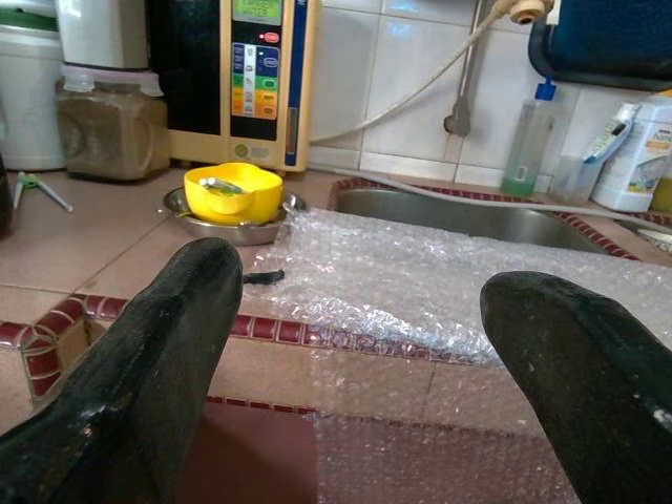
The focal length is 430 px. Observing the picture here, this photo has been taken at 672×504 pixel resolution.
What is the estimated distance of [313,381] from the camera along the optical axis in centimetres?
32.6

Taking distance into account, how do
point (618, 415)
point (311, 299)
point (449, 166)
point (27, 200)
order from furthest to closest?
point (449, 166)
point (27, 200)
point (311, 299)
point (618, 415)

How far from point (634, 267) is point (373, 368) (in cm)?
30.7

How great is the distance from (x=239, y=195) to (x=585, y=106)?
694 millimetres

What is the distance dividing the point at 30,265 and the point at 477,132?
0.732 m

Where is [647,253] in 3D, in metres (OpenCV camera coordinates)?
(0.431, 0.007, 0.580)

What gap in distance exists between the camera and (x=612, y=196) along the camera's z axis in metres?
0.781

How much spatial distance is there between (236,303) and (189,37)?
61.6 cm

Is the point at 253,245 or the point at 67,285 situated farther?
the point at 253,245

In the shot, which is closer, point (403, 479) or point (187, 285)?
point (187, 285)

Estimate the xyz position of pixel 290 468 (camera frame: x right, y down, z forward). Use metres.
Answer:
(-0.049, 0.233, 0.444)

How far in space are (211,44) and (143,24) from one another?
0.301ft

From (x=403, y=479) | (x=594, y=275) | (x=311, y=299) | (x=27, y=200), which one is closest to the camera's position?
(x=311, y=299)

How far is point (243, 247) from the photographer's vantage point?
1.415ft

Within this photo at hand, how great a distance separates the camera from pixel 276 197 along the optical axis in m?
0.471

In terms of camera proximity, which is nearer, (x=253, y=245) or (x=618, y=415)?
(x=618, y=415)

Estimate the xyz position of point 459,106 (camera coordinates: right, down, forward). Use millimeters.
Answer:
(213, -248, 733)

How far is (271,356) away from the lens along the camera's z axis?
32.7 cm

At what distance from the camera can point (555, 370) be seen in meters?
0.077

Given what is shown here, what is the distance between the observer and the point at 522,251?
426 millimetres

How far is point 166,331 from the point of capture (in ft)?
0.221

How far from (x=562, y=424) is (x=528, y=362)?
13 millimetres

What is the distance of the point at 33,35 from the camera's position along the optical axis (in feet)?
1.767
